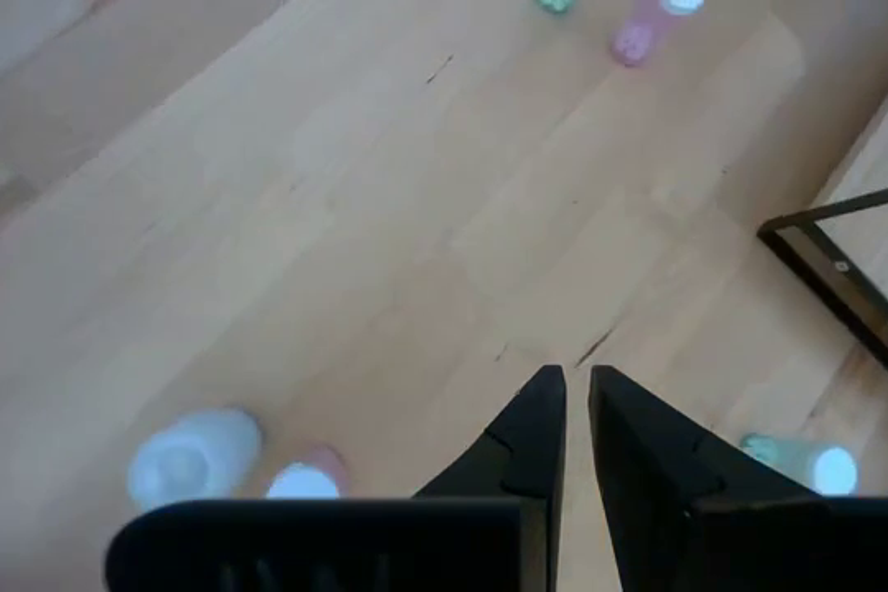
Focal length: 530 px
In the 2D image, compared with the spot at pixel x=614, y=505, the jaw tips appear higher.
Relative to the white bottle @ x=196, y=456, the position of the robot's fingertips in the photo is higher.
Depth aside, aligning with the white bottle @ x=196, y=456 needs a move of 12.9 centimeters to the left and 6.2 centimeters down.
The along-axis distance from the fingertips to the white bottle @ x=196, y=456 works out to 6.3 centimeters.
